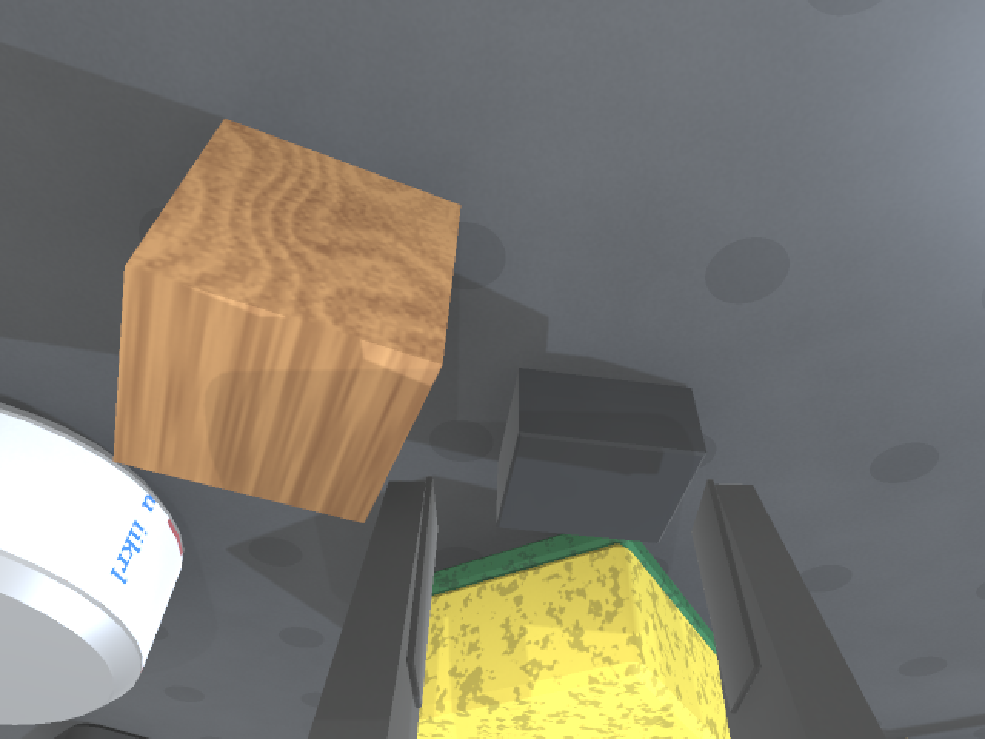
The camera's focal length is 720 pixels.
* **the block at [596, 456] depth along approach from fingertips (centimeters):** 1
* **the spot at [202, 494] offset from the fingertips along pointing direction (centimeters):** 3
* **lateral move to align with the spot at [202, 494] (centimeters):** left by 8
